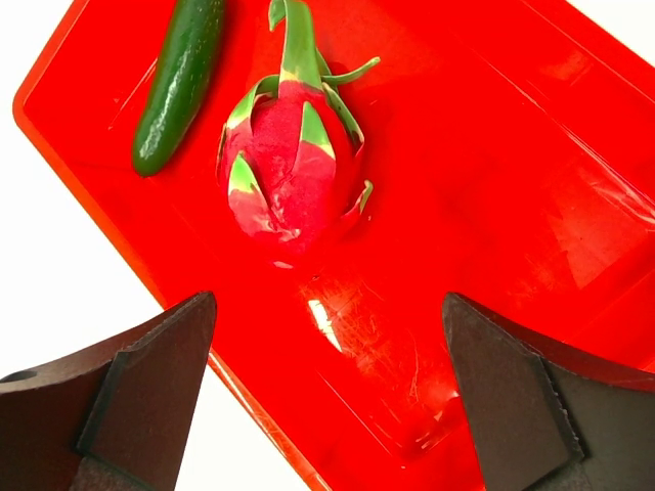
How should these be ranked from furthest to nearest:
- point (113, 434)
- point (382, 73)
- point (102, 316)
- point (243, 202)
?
point (102, 316) → point (382, 73) → point (243, 202) → point (113, 434)

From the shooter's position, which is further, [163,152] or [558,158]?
[163,152]

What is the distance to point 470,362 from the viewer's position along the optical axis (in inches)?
4.76

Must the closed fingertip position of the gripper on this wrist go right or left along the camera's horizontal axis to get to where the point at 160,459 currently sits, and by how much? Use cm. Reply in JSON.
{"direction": "left", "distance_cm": 4.2}

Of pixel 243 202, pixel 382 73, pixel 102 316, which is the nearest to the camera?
pixel 243 202

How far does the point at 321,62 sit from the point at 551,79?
0.143 m

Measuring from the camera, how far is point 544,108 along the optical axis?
26.6 cm

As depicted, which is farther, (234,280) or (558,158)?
(234,280)

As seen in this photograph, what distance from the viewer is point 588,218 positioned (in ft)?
0.856

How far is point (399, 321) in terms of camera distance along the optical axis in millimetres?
300

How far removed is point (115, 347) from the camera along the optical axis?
0.303 feet

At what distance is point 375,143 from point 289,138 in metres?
0.094

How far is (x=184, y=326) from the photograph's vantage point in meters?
0.119

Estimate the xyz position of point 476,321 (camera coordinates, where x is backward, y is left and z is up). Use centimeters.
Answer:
(-11.6, -4.2, -2.1)

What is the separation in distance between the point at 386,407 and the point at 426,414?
0.098ft

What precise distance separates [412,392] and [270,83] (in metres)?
0.237

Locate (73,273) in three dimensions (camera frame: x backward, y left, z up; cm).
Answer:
(-40.0, 26.1, -2.4)

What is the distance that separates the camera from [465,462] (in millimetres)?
257

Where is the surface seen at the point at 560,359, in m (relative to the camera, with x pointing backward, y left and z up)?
(-0.084, -0.048, -0.023)

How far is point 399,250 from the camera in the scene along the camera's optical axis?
299 mm

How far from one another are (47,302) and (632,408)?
49.2 centimetres

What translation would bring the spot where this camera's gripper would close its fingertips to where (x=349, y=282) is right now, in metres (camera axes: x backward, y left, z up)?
(-0.162, -0.016, -0.006)

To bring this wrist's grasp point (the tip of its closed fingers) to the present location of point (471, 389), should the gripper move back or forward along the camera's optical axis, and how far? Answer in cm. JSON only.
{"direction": "back", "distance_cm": 2.9}

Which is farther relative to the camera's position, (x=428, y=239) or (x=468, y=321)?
(x=428, y=239)

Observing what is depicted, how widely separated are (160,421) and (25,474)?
4.2 centimetres

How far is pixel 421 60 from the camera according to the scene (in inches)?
11.39

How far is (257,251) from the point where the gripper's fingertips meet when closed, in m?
0.116
